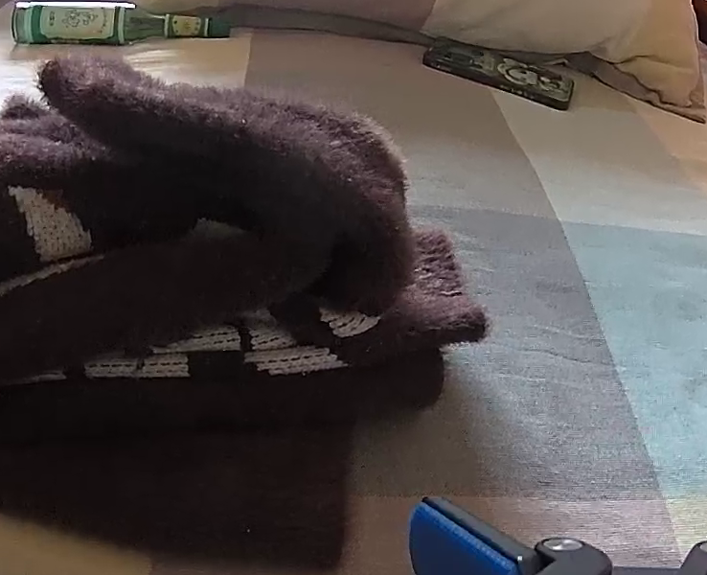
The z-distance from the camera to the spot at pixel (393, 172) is 11.6 inches.
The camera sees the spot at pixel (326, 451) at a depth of 13.1 inches.
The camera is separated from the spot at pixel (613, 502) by 13.5 inches.
